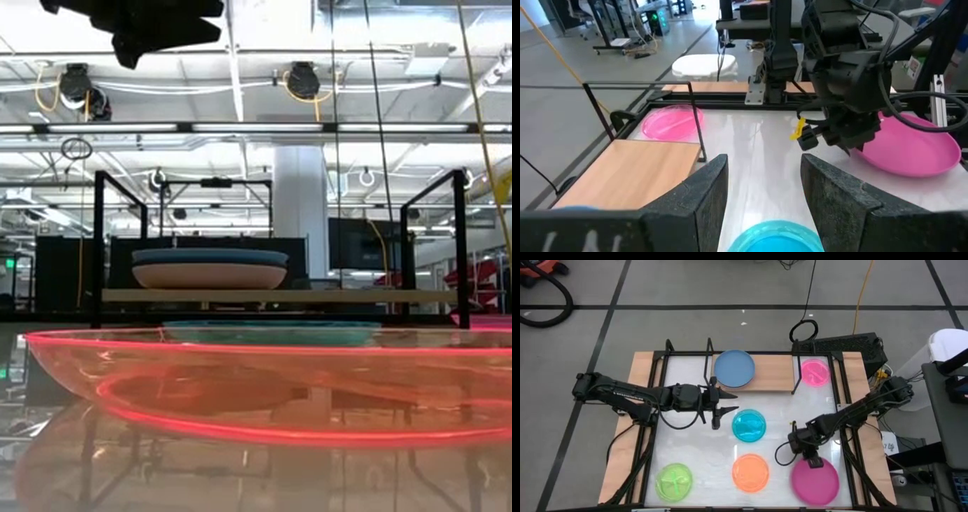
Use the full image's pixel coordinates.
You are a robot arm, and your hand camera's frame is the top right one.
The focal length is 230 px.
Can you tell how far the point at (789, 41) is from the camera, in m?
It's about 0.530 meters away.
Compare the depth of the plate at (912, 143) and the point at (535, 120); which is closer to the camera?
The plate at (912, 143) is nearer the lens.
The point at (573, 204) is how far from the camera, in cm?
Depth: 36.2 centimeters.
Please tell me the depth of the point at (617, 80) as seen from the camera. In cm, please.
Approximately 288.3 centimeters.
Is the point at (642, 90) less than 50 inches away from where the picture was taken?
No
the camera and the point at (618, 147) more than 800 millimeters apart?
No
